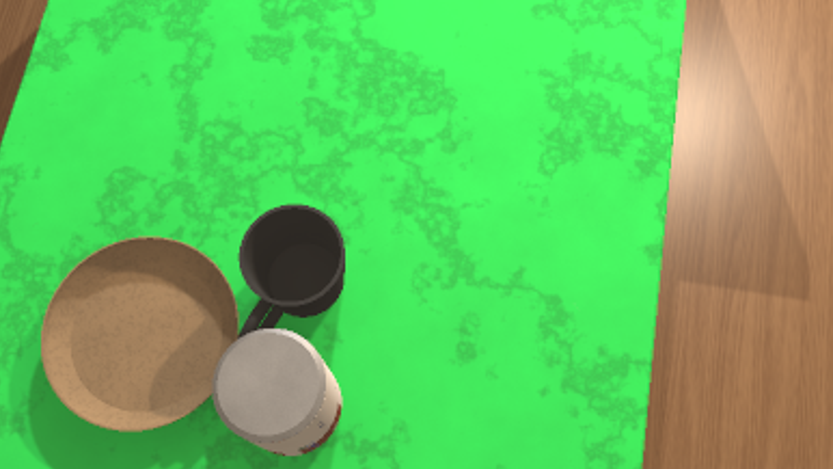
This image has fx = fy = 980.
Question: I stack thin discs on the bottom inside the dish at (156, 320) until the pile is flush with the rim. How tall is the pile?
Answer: 17 mm

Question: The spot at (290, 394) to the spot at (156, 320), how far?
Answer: 175 mm

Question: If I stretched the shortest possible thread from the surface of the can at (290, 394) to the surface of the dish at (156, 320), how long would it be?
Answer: 15 mm

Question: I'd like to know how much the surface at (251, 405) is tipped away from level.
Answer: 0°

